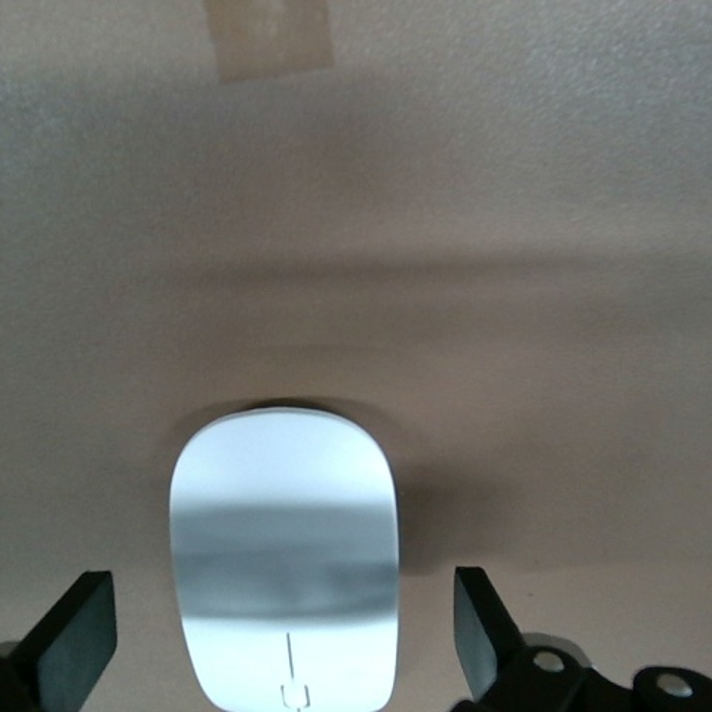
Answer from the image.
**Question:** In the wrist cam, what up/down offset separates the end effector's pointing axis from the mouse @ column 285, row 556? (in cm) Leave out the unit. Positive means up.
**Answer:** 1.2

